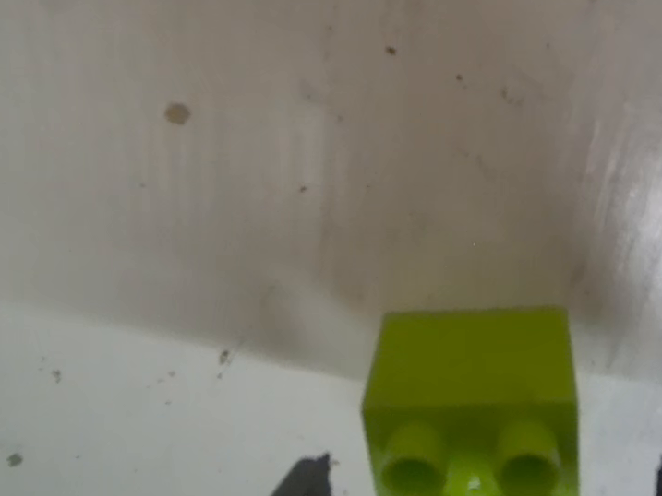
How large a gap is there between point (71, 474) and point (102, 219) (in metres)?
0.059

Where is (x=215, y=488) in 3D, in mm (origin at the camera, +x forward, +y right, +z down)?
(142, -20, 44)

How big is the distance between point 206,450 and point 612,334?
0.267 ft

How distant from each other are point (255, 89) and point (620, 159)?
0.055 metres

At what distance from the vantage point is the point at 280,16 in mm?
88

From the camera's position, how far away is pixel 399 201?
0.321 feet

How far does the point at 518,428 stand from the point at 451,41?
0.051m

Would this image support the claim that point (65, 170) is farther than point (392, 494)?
Yes

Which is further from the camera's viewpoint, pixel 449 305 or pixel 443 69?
pixel 449 305

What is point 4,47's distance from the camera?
10.1cm

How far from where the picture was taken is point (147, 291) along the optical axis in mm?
119

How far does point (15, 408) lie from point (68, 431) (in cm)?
1.0

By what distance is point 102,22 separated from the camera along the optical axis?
0.312ft

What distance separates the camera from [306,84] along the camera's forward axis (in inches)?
3.62

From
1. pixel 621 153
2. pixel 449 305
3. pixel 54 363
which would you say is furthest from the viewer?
pixel 54 363

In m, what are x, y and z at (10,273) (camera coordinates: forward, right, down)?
(0.123, -0.051, 0.002)

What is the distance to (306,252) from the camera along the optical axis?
0.351 feet

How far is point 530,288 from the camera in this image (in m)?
0.100

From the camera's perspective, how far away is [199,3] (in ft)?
0.295

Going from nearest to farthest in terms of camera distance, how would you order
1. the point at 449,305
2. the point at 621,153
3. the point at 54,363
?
the point at 621,153 → the point at 449,305 → the point at 54,363

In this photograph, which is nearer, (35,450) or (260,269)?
(260,269)

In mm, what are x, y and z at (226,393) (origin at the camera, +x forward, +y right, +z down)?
(128, -17, 24)
